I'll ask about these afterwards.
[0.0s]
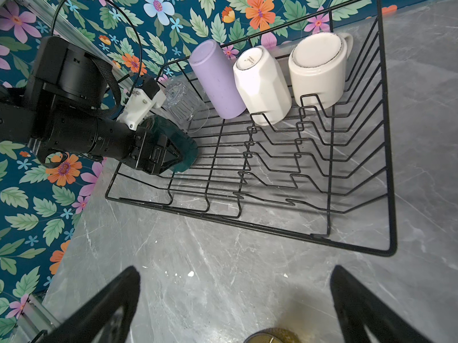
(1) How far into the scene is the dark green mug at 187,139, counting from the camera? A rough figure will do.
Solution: 41 centimetres
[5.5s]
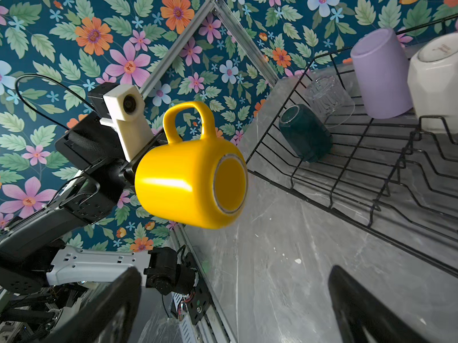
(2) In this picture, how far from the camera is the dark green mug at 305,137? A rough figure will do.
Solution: 39 centimetres
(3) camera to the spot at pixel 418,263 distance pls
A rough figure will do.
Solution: 26 centimetres
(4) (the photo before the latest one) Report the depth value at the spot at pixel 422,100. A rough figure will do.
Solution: 29 centimetres
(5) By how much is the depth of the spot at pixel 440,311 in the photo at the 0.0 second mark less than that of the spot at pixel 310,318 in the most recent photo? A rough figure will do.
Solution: 11 centimetres
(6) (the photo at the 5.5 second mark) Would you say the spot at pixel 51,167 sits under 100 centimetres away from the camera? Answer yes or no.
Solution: Yes
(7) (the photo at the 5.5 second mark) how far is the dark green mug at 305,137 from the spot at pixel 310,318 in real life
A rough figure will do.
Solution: 30 centimetres
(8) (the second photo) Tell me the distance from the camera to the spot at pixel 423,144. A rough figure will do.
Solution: 32 centimetres
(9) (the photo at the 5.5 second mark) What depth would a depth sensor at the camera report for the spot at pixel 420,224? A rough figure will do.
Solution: 28 centimetres
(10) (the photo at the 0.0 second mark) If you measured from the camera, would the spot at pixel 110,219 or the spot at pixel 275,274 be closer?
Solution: The spot at pixel 275,274
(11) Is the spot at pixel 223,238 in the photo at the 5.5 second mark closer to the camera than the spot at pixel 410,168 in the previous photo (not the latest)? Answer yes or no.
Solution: No
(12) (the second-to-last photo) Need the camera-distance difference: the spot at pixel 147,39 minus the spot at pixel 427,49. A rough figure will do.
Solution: 26 centimetres
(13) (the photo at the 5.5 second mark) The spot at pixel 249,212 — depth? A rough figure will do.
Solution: 55 centimetres
